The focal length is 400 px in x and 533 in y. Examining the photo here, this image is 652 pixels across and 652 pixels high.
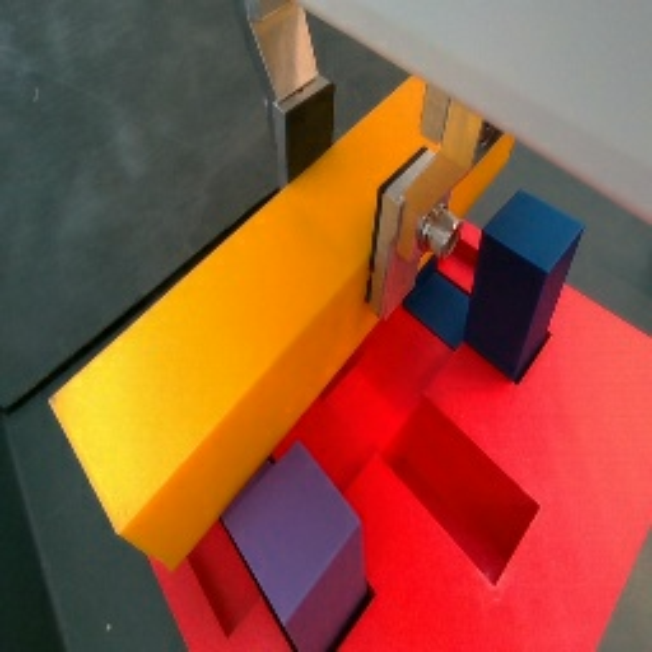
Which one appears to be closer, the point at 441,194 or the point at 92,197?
the point at 441,194

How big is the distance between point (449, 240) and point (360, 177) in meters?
0.046

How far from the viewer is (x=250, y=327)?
0.111m

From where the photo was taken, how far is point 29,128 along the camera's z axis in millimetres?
298

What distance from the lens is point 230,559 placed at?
17.8cm

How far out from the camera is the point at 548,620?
0.145 meters

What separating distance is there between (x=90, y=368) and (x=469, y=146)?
0.347 feet

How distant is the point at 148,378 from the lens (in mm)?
103

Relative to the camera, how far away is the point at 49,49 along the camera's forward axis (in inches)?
12.03

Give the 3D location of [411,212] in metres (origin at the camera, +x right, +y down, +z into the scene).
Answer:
(0.025, -0.023, 0.105)

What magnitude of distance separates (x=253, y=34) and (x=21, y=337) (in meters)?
0.277

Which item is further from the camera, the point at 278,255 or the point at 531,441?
the point at 531,441

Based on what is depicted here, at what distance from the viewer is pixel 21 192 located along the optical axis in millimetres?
294

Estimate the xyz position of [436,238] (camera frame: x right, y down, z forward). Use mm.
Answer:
(31, -18, 105)

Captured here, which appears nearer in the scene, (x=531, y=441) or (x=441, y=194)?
(x=441, y=194)

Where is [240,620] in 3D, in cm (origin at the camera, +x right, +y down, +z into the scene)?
(-3.2, 9.1, 16.5)

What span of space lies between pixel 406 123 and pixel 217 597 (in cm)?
16.6

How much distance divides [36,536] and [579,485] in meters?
0.296

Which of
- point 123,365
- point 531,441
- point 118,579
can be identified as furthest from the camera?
point 118,579

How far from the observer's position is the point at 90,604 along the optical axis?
21.7 cm

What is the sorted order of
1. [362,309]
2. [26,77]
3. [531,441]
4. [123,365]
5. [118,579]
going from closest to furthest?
[123,365]
[362,309]
[531,441]
[118,579]
[26,77]

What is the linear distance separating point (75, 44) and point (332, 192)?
0.297 meters

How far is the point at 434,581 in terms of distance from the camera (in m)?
0.156
